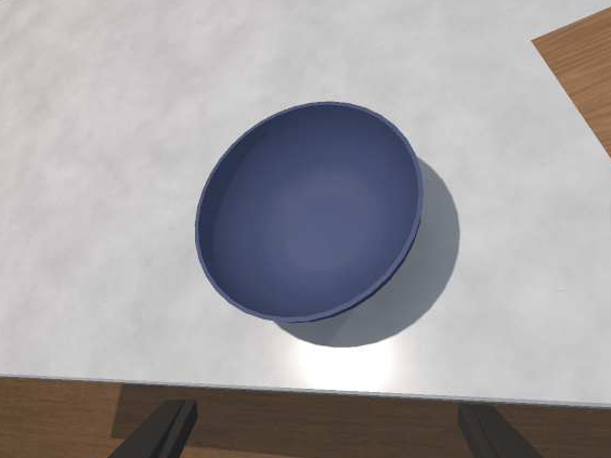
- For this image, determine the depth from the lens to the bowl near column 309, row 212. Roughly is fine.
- 36 centimeters.
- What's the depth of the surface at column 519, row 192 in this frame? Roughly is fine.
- 31 centimeters.
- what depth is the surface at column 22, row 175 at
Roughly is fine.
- 52 centimeters.
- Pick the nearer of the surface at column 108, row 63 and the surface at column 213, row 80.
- The surface at column 213, row 80.
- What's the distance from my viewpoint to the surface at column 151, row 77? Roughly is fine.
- 51 centimeters.
